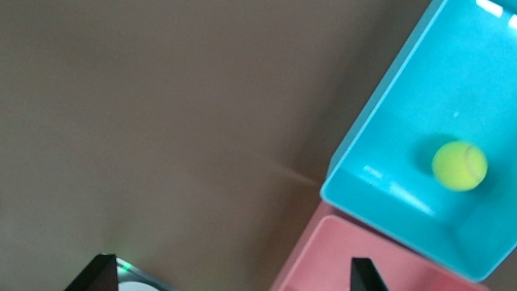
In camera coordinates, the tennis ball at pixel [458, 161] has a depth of 51.6 centimetres.
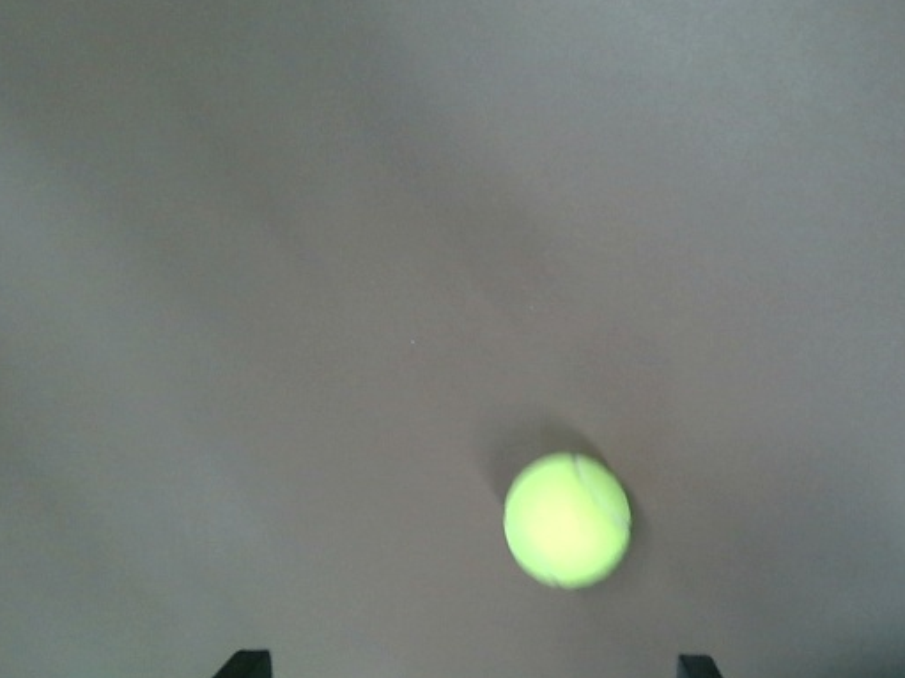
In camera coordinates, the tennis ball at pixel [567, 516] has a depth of 34.8 centimetres.
